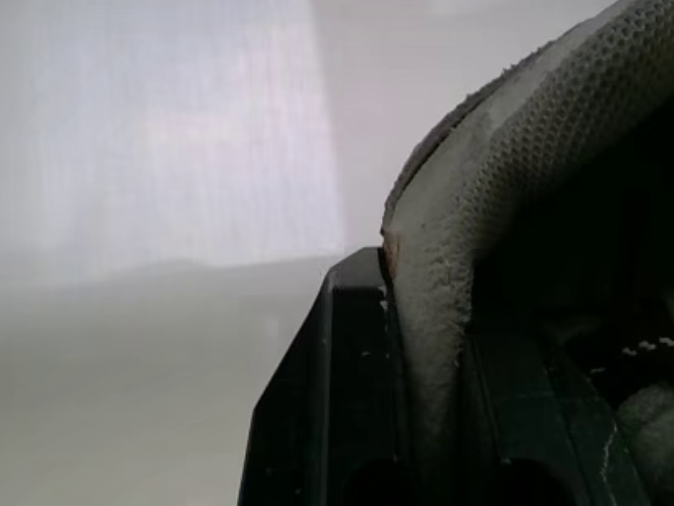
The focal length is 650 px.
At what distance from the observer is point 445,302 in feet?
0.234

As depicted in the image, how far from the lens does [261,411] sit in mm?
67

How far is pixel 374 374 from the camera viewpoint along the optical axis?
6.7 cm

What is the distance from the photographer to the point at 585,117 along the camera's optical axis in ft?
0.225

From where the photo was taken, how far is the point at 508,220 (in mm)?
73

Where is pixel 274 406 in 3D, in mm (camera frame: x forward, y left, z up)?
(67, 7, -16)

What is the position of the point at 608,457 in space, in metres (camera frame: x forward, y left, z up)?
(0.062, -0.026, -0.020)

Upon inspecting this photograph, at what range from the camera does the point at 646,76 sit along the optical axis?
2.65 inches

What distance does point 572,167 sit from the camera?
0.237 ft

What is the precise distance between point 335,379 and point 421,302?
0.013m

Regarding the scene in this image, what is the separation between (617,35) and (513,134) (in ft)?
0.048

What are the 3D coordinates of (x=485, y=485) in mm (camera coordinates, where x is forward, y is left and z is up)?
(64, -15, -23)

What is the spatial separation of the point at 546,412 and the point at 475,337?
0.036ft

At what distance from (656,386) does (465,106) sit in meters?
0.041

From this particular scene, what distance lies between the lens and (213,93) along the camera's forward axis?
31.27 inches

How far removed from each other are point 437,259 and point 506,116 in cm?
1.8

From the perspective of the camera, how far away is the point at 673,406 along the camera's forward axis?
0.074 meters
